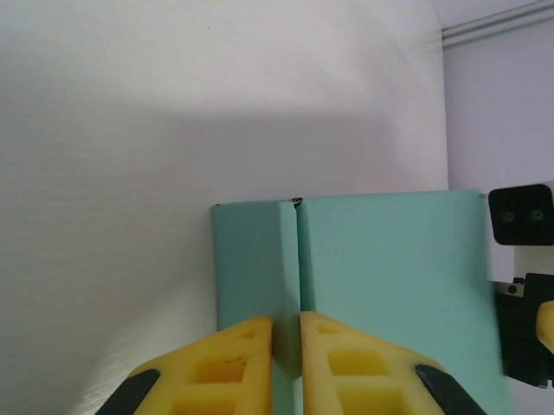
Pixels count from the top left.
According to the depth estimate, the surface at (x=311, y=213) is 3.6 inches from the camera.
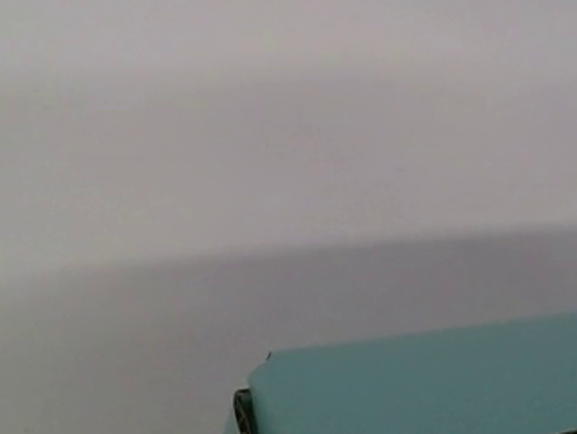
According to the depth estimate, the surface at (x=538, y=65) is 12.3 inches from the camera.
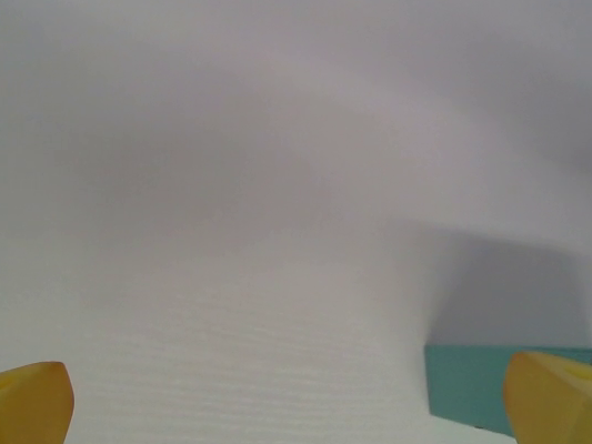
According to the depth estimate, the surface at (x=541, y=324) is 12.7 inches from the camera.
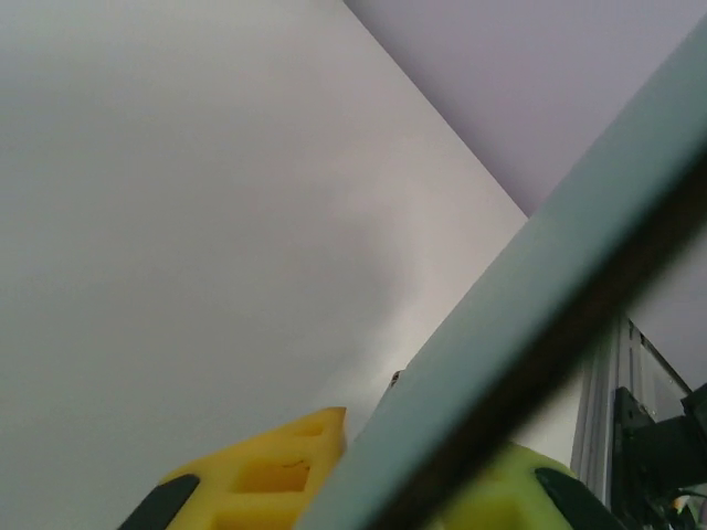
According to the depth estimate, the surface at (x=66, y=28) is 12.0 inches from the camera.
